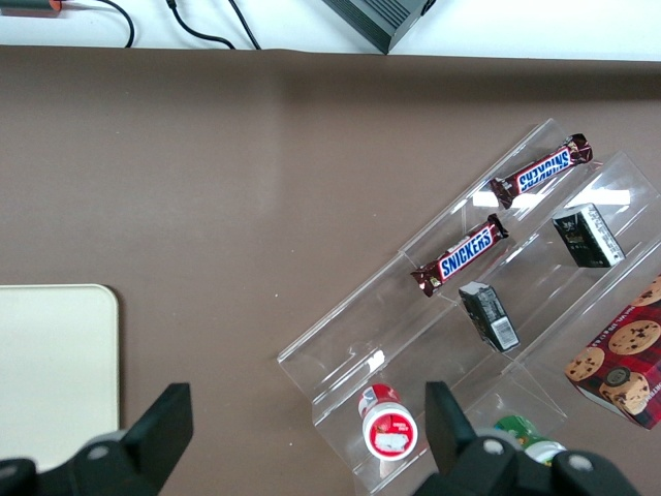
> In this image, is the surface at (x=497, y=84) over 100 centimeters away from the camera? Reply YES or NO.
NO.
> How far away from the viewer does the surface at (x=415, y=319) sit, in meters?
Looks like 0.584 meters.
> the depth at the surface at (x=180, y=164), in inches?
Estimated at 23.1 inches.
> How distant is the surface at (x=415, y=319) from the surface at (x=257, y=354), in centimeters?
About 23.1 centimeters.
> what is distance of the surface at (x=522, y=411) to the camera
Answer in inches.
Maybe 20.2 inches.
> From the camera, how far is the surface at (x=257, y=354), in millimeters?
Approximately 584 millimeters.
